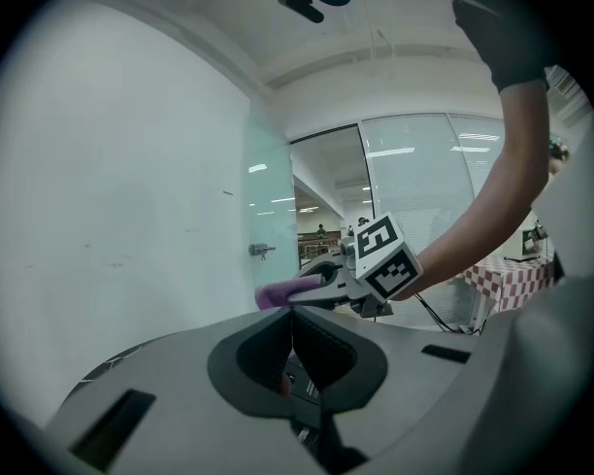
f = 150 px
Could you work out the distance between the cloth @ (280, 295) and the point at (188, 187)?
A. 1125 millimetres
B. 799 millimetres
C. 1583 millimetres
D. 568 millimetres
B
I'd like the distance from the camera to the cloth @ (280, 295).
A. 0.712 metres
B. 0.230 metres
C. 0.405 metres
B
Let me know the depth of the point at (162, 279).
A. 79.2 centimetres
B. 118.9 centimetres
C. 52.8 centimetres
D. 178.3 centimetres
C
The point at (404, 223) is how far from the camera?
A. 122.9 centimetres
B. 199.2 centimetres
A
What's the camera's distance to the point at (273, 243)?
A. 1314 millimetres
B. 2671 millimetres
A
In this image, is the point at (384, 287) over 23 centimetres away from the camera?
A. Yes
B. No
B
